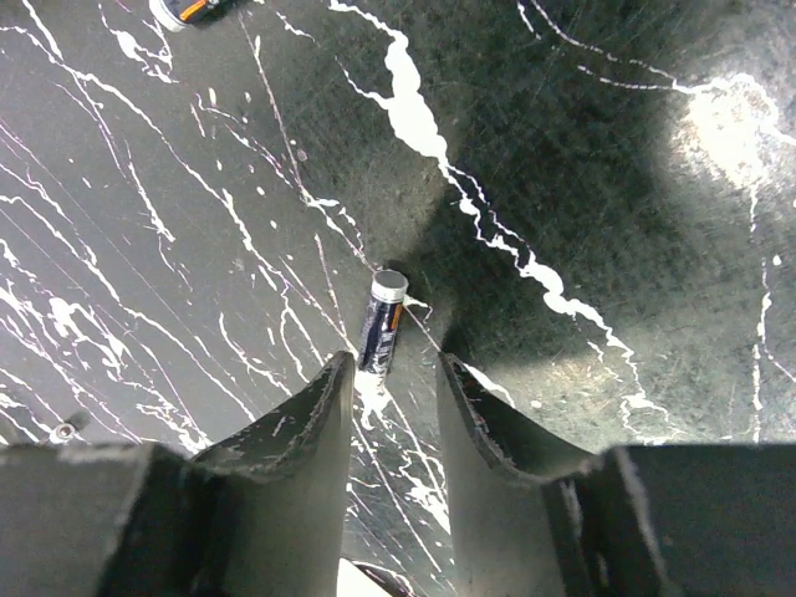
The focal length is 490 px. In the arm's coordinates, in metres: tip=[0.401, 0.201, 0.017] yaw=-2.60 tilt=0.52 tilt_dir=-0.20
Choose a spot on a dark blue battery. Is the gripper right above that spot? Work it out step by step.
Dark blue battery: at (381, 326)
Spot straight below the gripper: (406, 353)
Gap right in the picture ≈ -0.005 m
Gap up in the picture ≈ 0.013 m
Picture right, in the arm's axes = (cos(yaw), sin(yaw)) = (cos(-2.60), sin(-2.60)) = (-0.857, -0.516)
Picture up, in the arm's axes = (-sin(yaw), cos(yaw)) = (0.516, -0.857)
Move = gap right × picture right + gap up × picture up = -0.005 × (-0.857, -0.516) + 0.013 × (0.516, -0.857) = (0.011, -0.009) m
Target = tip + move = (0.401, 0.201) + (0.011, -0.009) = (0.412, 0.192) m
Distance to move = √(0.011² + (-0.009)²) = 0.014 m
Lined up (within 0.02 m)? 0.014 < 0.02, so yes
